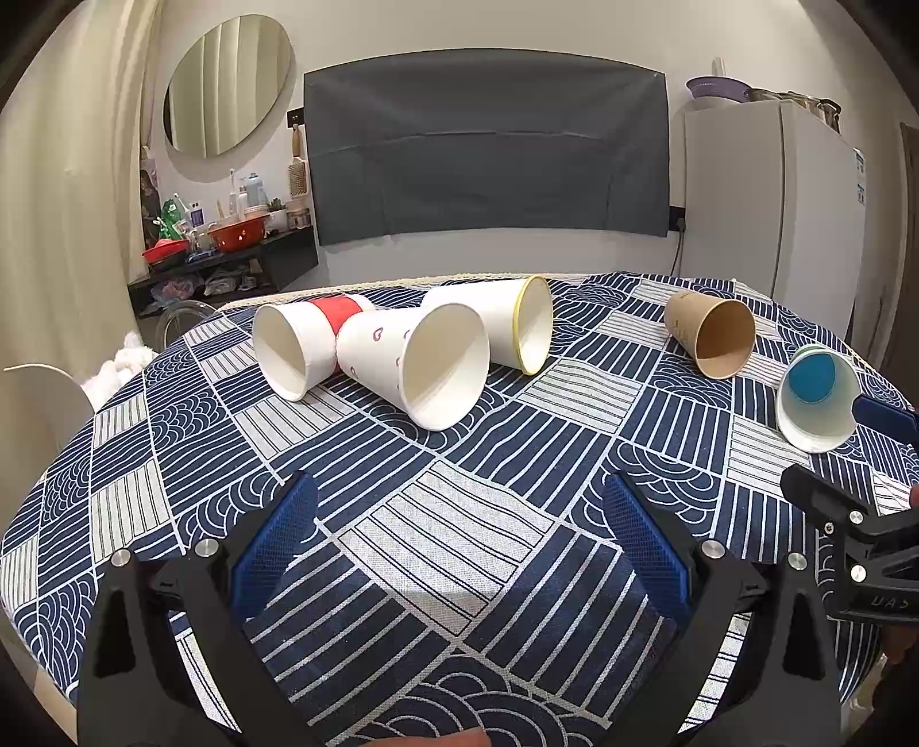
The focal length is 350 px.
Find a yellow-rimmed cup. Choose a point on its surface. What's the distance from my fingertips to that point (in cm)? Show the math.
Where the fingertips would meet: at (457, 466), depth: about 13.1 cm
Yellow-rimmed cup: at (515, 310), depth: about 22.0 cm
Forward = object depth - fingertip depth = 22.0 - 13.1 = 8.9 cm
Right of the fingertips: about 3.6 cm
Down from the fingertips: about -7.6 cm
Total distance = sqrt(forward^2 + right^2 + down^2) = sqrt(8.9^2 + 3.6^2 + (-7.6)^2) = 12.2 cm
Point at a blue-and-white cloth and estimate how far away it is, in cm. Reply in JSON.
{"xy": [460, 584], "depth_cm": 12.4}
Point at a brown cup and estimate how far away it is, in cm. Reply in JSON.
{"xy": [716, 330], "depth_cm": 26.3}
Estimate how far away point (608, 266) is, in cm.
104.8
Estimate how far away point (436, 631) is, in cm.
10.6
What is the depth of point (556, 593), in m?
0.117
